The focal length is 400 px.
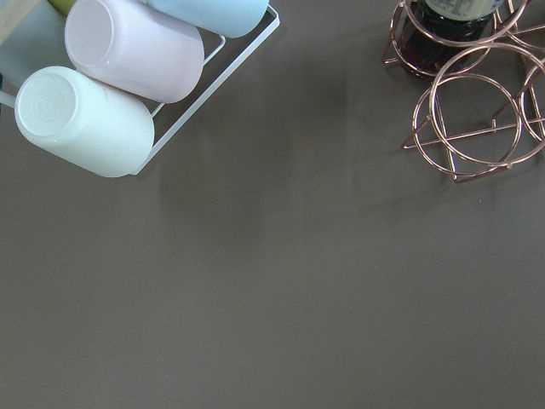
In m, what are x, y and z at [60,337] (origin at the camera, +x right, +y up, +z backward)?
(-0.235, -0.145, -0.438)

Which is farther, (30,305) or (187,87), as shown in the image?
(30,305)

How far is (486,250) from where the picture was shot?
1.261ft

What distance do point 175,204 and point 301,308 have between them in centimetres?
17.3

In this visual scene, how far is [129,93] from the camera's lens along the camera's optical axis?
32.8 cm

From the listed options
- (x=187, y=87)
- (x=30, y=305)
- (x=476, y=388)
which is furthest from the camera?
(x=30, y=305)

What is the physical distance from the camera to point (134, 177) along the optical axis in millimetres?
435

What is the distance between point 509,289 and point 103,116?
0.39 meters

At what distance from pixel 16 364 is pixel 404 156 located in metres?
0.48

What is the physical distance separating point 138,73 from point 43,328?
0.32 meters

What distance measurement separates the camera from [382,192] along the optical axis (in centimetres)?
40.0

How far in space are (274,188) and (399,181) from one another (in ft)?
0.42

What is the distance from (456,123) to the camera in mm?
393

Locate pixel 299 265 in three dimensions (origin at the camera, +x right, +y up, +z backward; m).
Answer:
(0.027, -0.060, -0.408)

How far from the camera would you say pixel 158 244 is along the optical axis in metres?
0.43

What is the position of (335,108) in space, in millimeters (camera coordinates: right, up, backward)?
(65, 101, -409)

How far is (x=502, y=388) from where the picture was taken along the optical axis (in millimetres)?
378

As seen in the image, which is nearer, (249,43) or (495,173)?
(495,173)

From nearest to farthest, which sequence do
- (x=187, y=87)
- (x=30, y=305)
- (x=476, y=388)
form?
(x=187, y=87)
(x=476, y=388)
(x=30, y=305)

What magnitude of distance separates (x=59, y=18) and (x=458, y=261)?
42.7 centimetres

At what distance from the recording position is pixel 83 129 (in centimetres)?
27.8

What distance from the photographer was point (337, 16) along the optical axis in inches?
16.21

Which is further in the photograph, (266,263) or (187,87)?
(266,263)
